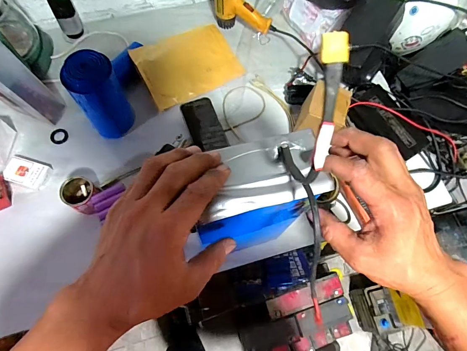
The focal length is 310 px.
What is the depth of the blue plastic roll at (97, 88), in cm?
65.3
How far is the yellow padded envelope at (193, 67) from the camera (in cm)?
80.0
